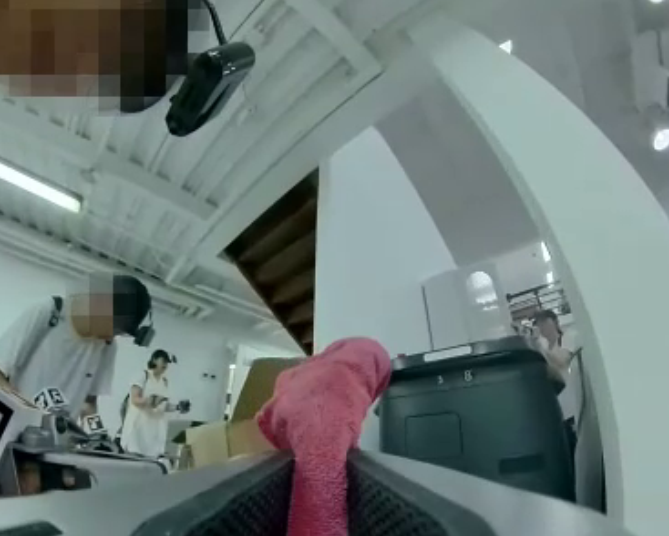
Check which of the surface at (144, 360) and the surface at (421, 210) is farther from the camera. -> surface at (421, 210)
Tell which is farther away: the surface at (256, 84) or the surface at (181, 261). -> surface at (181, 261)
Could you estimate how far the surface at (485, 392) is from the camera? (Unit: feet) -> 2.1
Depth reading at the surface at (157, 305)? (Unit: feet) -> 9.8
How far from the camera would you say the surface at (123, 203) is? (Unit: feet) -> 7.1
